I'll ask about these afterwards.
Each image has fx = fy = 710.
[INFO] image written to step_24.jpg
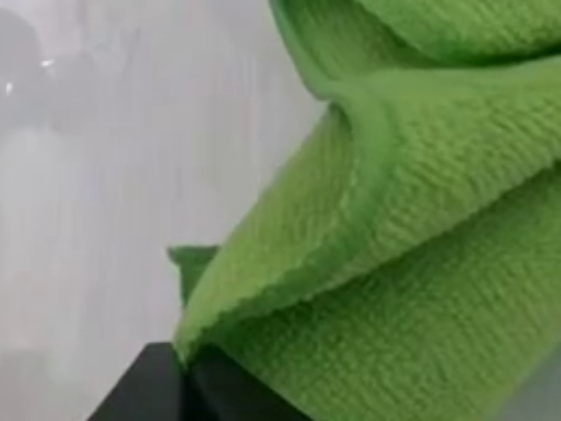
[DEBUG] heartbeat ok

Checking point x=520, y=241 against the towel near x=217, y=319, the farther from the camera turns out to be point x=520, y=241.
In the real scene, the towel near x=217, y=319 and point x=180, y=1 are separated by 0.195 m, point to point.
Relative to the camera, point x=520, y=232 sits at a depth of 0.121 m.
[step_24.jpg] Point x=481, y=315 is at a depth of 0.118 m.
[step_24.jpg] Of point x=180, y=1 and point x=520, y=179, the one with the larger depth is point x=180, y=1.
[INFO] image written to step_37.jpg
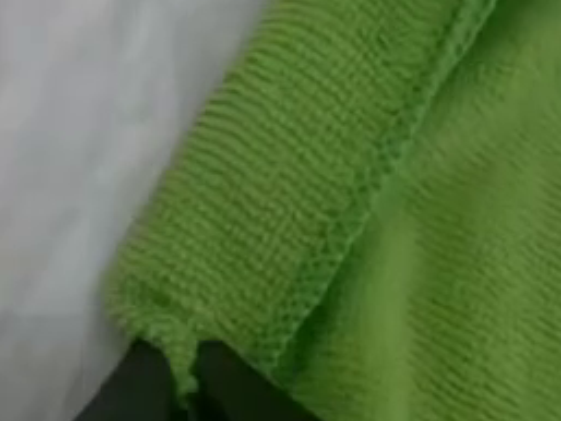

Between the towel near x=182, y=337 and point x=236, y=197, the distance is 0.025 m.
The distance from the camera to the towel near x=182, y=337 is 0.107 m.
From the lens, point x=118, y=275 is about 0.109 m away.
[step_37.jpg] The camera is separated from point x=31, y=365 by 0.103 m.
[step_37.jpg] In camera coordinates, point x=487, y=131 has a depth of 0.139 m.
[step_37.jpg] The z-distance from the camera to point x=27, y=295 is 0.105 m.
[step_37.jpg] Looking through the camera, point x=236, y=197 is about 0.117 m away.
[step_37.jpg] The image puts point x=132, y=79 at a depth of 0.120 m.
